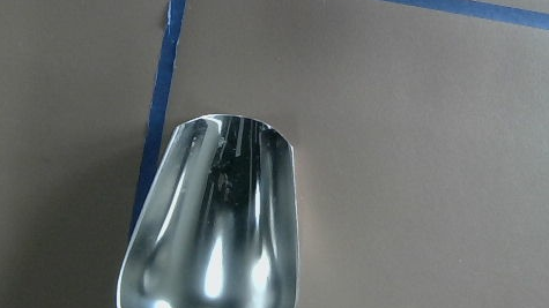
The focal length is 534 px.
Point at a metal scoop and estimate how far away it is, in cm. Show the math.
Pixel: (213, 254)
Endpoints: (126, 251), (297, 251)
Span in the image = 297 - 126 = 171 px
Actual span ≈ 9.6 cm
Distance from the camera = focal length × actual span / span in the image = 534 × 9.6 / 171 = 30.0 cm
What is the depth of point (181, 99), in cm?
33.4
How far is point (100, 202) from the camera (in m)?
0.329
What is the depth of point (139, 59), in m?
0.333
